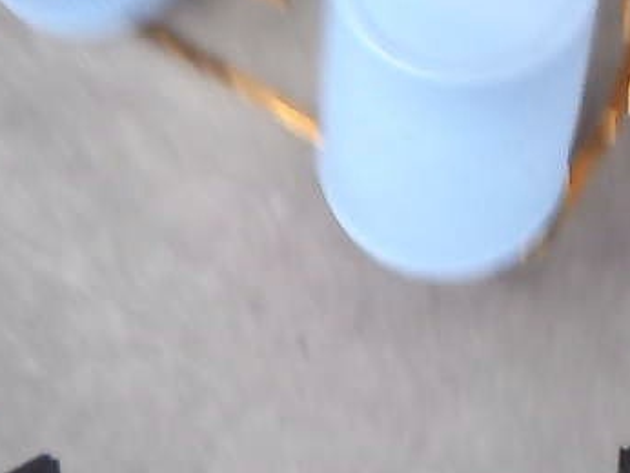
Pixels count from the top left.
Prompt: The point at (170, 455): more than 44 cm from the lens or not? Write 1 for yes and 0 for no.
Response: 0

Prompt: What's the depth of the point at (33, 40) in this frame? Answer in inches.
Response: I'd say 14.4 in.

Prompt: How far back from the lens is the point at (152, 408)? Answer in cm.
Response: About 31.9 cm from the camera.

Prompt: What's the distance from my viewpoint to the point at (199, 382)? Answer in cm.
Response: Somewhere near 31.8 cm.

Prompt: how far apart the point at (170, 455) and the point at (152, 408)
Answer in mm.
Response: 20 mm or so.

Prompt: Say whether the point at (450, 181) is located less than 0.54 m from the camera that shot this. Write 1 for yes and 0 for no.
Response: 1

